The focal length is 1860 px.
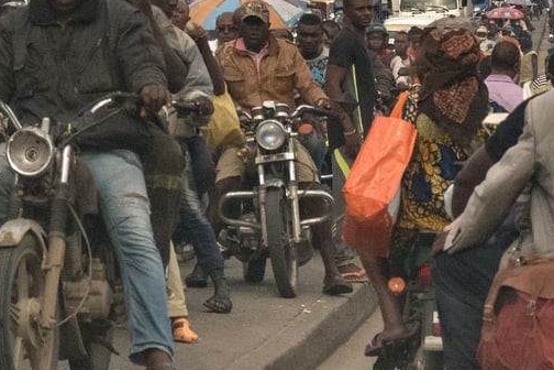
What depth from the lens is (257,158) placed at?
1202 cm

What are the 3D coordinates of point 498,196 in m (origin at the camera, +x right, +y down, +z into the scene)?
(0.63, 0.03, 5.33)

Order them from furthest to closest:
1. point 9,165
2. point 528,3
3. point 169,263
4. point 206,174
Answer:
point 528,3 > point 206,174 > point 169,263 > point 9,165

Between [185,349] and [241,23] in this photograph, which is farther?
[241,23]

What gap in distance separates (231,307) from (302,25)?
4559 millimetres

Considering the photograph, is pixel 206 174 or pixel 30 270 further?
pixel 206 174

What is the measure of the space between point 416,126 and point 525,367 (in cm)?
288

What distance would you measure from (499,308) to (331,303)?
21.1ft

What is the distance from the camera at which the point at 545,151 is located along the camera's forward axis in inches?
207

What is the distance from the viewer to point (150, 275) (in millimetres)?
7340

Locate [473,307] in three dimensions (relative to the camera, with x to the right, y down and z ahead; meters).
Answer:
(0.58, 0.36, 5.54)

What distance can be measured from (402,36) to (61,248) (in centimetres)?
2554

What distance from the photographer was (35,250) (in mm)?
7047

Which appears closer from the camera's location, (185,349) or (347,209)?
(347,209)

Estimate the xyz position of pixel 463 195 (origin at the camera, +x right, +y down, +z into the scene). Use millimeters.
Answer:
(579, 31, 5837)

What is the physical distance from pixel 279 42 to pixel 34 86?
17.9ft

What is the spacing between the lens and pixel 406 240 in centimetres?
781

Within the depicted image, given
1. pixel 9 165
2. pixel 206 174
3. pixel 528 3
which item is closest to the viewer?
pixel 9 165

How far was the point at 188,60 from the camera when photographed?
30.3ft

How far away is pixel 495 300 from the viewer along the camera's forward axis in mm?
5127

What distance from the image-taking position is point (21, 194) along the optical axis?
23.3 ft

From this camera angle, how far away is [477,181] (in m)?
5.73

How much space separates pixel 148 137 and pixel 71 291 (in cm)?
72
